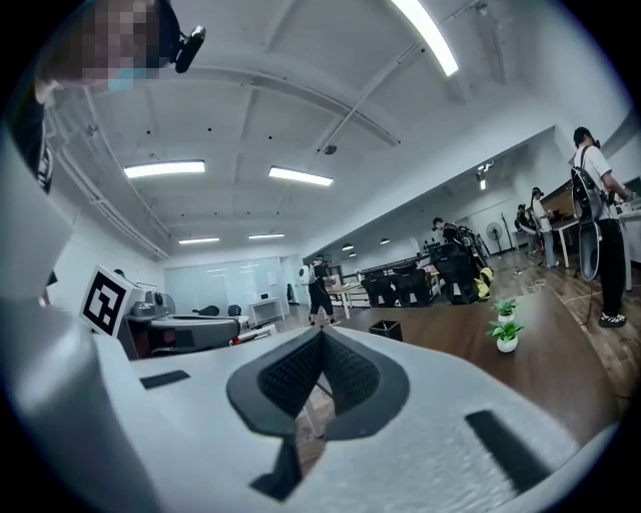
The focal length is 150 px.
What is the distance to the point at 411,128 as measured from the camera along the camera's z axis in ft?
7.422

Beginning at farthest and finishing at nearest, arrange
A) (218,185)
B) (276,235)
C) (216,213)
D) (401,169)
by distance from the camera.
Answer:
(276,235)
(216,213)
(218,185)
(401,169)

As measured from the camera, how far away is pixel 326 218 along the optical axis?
514.8 cm

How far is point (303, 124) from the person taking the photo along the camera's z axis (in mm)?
2220

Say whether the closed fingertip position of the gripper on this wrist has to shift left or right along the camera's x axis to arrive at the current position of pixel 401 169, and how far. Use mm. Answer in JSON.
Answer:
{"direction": "right", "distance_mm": 1667}

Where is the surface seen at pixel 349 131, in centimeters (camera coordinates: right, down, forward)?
(51.9, -229.6, 242.2)

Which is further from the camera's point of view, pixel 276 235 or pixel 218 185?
pixel 276 235

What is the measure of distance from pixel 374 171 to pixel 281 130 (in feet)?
7.368

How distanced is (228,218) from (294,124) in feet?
13.087

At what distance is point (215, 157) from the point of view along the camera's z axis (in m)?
2.378

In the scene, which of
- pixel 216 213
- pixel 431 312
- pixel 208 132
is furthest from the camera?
pixel 216 213

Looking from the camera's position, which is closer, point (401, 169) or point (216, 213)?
point (401, 169)

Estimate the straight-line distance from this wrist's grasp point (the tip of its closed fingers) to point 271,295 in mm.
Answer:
6185

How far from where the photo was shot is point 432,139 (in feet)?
6.700

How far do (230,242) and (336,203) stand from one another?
13.901 feet

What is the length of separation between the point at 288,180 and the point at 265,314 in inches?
177.61

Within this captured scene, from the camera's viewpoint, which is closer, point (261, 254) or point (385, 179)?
point (385, 179)

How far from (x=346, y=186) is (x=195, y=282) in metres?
5.971

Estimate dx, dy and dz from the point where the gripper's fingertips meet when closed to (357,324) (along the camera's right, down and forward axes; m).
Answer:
(0.248, 0.443, 0.854)

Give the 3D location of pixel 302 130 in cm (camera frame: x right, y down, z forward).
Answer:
(-35.1, -224.2, 234.9)

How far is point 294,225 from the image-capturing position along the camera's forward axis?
6799 millimetres

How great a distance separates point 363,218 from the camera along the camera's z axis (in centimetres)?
380.2

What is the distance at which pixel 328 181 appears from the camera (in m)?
2.782

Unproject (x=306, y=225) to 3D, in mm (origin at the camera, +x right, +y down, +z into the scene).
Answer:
(-632, -1094, 6315)

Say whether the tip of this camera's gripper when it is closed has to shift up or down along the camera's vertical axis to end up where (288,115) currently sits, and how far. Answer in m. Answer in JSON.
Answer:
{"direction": "up", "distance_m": 2.320}

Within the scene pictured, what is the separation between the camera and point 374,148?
9.632 feet

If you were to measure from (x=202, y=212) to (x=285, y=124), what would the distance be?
12.546 feet
